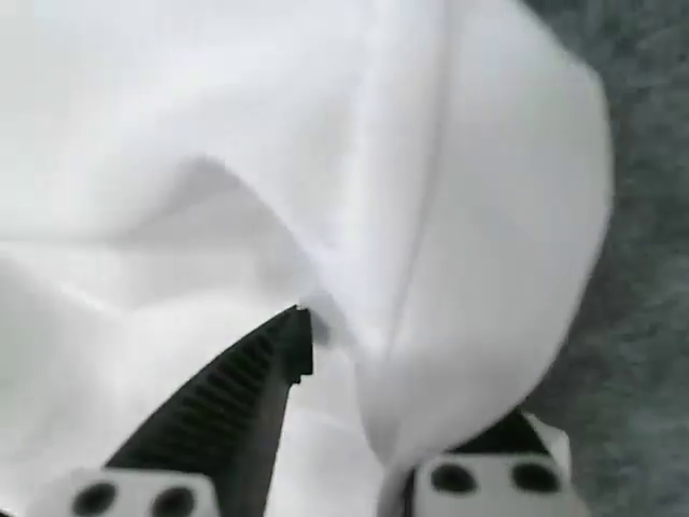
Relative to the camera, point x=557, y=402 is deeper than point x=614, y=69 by 4.5 centimeters.
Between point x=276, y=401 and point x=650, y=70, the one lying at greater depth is point x=276, y=401.
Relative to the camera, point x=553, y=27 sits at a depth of 8.4 centimeters.
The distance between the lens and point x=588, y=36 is 8.3 centimeters.
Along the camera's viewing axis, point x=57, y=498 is 7.1 centimeters out.
